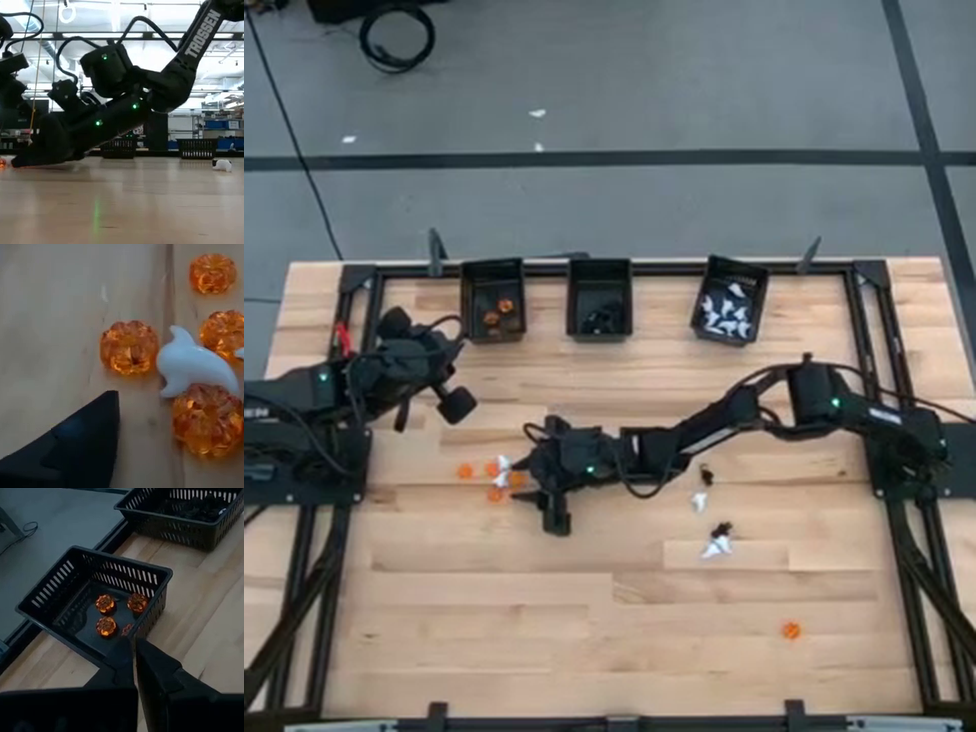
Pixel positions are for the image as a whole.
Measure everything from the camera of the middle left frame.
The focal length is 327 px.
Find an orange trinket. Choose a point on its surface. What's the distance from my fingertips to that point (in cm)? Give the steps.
Where the fingertips would meet: at (181, 404), depth: about 10.9 cm
Orange trinket: at (207, 418), depth: about 10.0 cm
Ahead = object depth - fingertip depth = 10.0 - 10.9 = -0.9 cm
Right of the fingertips: about 0.7 cm
Down from the fingertips: about 0.3 cm
Total distance = sqrt(ahead^2 + right^2 + down^2) = sqrt((-0.9)^2 + 0.7^2 + 0.3^2) = 1.2 cm
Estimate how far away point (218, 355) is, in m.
0.124
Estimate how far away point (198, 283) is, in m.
0.157
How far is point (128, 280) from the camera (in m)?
0.166
